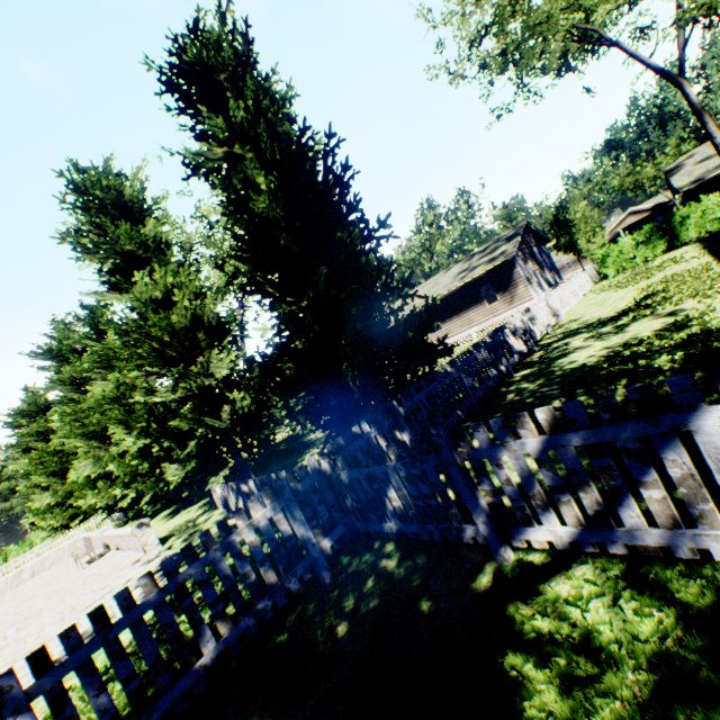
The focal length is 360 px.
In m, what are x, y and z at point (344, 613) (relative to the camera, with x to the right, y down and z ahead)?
(-0.16, 2.73, 3.87)

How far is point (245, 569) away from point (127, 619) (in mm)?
1149

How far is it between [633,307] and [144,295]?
16.3 meters

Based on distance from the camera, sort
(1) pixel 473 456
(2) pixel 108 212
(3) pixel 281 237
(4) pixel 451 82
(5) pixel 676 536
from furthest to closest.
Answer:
(4) pixel 451 82 > (2) pixel 108 212 > (3) pixel 281 237 > (1) pixel 473 456 > (5) pixel 676 536

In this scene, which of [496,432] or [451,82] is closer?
[496,432]

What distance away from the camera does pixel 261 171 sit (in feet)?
29.0

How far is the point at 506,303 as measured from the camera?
2584 cm

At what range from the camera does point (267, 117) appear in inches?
351

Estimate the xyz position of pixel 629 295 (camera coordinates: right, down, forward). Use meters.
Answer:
(10.09, -2.42, 13.48)

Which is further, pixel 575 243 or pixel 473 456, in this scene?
pixel 575 243

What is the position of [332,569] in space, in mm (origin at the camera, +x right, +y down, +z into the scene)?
(-375, 2853, 4895)

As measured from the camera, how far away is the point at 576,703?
2.03 meters

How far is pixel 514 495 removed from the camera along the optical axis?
10.5ft

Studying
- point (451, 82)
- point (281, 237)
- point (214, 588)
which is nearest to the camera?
point (214, 588)

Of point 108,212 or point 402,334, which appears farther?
point 108,212

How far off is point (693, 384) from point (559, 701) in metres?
1.97

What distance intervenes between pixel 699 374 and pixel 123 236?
15253 mm

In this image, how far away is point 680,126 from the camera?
256ft

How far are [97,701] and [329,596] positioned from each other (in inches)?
88.5

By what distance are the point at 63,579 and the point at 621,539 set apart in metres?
19.4

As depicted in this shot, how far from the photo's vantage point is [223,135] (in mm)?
8688

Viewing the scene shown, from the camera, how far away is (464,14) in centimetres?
1733

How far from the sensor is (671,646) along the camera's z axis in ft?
6.71
